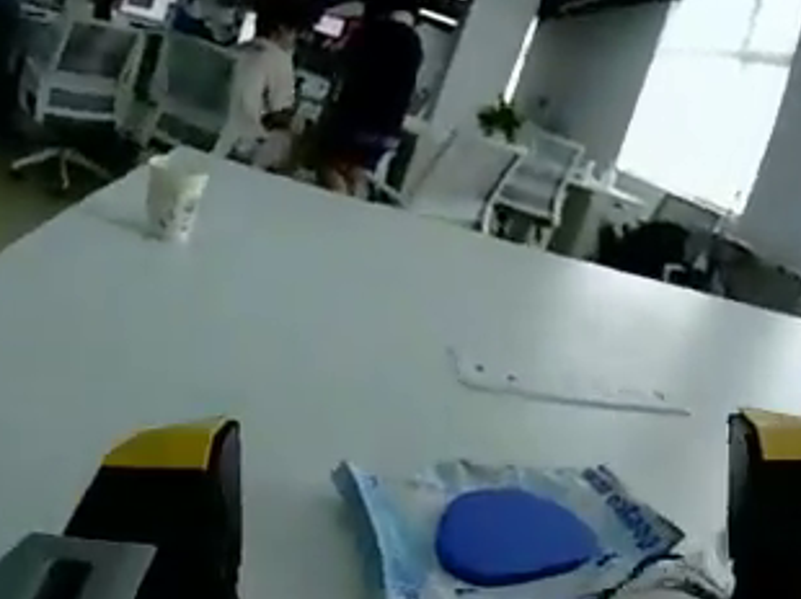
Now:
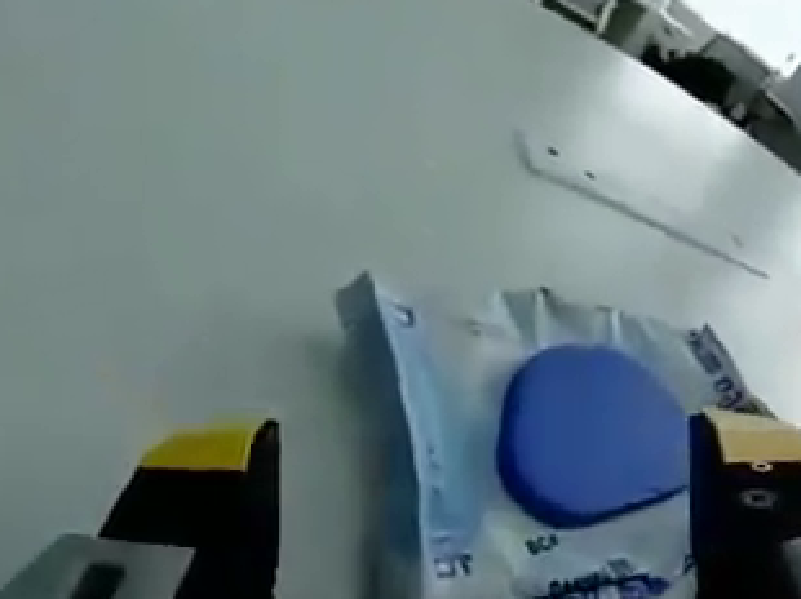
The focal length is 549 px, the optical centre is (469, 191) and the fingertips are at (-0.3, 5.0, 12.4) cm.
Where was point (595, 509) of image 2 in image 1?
[506, 574]
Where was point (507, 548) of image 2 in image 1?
[442, 592]
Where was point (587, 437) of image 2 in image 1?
[500, 537]
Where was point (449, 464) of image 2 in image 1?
[404, 550]
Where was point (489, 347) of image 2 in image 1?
[425, 494]
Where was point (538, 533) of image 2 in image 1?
[464, 586]
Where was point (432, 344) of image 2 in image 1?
[389, 495]
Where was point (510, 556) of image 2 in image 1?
[444, 596]
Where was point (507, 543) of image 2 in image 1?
[443, 590]
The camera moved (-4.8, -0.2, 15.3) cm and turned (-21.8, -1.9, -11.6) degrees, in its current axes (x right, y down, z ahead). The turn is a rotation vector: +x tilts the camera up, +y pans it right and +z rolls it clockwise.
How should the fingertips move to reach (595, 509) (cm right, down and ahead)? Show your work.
Same point in image 1: (506, 574)
Lens distortion: too large to triangulate
Depth ≈ 15.9 cm
Right of the camera ≈ 4.2 cm
Down from the camera ≈ 10.8 cm
From the fingertips = (right, down, depth) − fingertips = (4.2, 10.8, 15.9) − (-0.3, 5.0, 12.4) = (4.5, 5.8, 3.5) cm
Between the fingers? no
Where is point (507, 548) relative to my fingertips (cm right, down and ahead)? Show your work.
Same point in image 1: (442, 592)
Lens distortion: too large to triangulate
Depth ≈ 13.6 cm
Right of the camera ≈ 1.1 cm
Down from the camera ≈ 10.5 cm
From the fingertips = (right, down, depth) − fingertips = (1.1, 10.5, 13.6) − (-0.3, 5.0, 12.4) = (1.4, 5.5, 1.2) cm
Between the fingers? no
